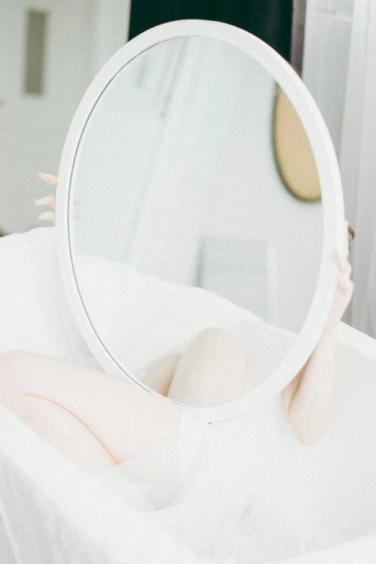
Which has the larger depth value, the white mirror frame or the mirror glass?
mirror glass

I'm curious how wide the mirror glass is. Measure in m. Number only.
0.39

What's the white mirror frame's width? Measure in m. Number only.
0.40

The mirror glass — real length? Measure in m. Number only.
0.56

